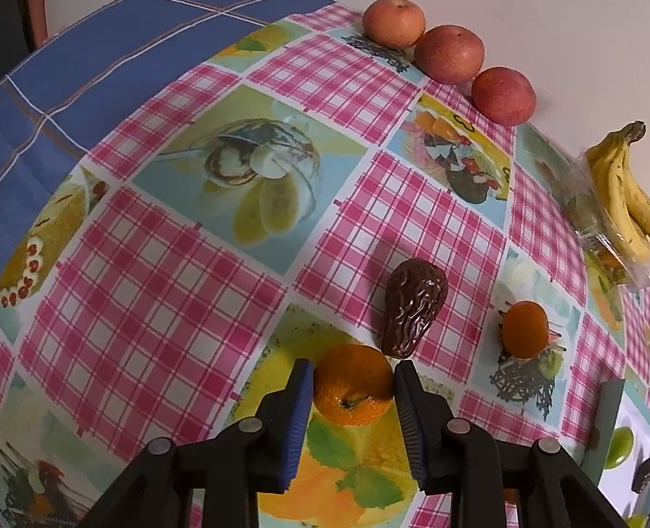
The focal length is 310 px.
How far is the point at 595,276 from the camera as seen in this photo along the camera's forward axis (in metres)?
0.25

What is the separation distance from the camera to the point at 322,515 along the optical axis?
0.12m

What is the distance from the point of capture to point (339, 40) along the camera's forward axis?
26.2cm

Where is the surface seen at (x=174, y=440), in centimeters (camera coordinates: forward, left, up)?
(11.6, 7.4, -8.1)

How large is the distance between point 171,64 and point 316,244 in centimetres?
20.8

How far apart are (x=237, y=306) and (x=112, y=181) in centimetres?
11.5

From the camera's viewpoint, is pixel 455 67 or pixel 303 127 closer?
pixel 303 127

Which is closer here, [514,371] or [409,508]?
[409,508]

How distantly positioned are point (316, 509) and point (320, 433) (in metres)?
0.04

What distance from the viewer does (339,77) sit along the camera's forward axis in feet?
0.76

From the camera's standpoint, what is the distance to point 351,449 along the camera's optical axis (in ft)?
0.45

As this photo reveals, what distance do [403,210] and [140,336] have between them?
0.17 m

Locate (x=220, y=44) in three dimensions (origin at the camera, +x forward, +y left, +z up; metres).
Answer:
(0.221, 0.102, 0.206)

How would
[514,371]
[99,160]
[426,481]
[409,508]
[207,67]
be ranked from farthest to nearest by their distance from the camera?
1. [207,67]
2. [514,371]
3. [99,160]
4. [409,508]
5. [426,481]

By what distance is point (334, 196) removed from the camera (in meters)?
0.19

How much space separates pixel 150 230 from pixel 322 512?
0.575ft

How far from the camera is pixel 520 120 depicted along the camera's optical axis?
0.27m

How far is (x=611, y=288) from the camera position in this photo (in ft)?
0.85

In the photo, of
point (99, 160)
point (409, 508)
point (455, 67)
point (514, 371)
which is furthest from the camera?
point (455, 67)

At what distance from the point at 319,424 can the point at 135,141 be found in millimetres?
206

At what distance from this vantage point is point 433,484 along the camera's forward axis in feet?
0.18

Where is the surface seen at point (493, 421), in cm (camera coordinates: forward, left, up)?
(16.1, -11.0, -10.3)
